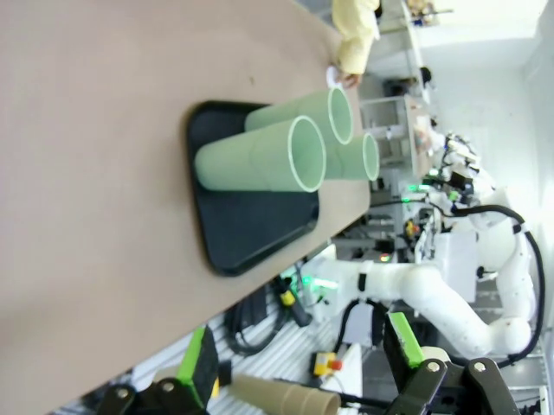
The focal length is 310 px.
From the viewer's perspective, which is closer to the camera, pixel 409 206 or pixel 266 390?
pixel 266 390

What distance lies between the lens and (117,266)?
318 millimetres

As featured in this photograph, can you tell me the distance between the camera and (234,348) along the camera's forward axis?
67.6cm

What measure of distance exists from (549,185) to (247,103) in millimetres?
4235

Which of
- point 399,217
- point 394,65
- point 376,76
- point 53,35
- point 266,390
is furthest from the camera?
point 376,76

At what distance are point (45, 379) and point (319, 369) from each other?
0.883 meters

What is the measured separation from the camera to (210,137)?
44.3 cm

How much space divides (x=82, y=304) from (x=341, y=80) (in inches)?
32.97

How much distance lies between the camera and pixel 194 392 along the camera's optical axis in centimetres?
10.1

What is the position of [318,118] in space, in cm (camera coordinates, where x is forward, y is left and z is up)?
(41.5, -5.6, 12.8)

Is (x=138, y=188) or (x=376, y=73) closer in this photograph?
(x=138, y=188)

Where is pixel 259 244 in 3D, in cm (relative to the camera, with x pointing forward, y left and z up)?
(52.8, 3.0, -5.3)

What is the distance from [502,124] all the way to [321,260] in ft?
12.784

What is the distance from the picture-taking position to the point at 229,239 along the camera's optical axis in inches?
18.46

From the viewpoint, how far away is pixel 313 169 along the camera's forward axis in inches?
15.30

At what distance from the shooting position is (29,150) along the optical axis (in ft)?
0.767

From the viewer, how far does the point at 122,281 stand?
322 millimetres

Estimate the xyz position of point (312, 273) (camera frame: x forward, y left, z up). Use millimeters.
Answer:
(960, -111, -188)

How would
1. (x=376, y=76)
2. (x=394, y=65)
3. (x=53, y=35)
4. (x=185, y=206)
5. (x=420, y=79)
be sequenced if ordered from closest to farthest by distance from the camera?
1. (x=53, y=35)
2. (x=185, y=206)
3. (x=420, y=79)
4. (x=394, y=65)
5. (x=376, y=76)

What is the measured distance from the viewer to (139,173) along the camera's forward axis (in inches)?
13.61

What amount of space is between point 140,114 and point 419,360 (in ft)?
1.209

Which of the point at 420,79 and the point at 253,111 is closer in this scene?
the point at 253,111

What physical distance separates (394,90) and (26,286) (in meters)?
4.049
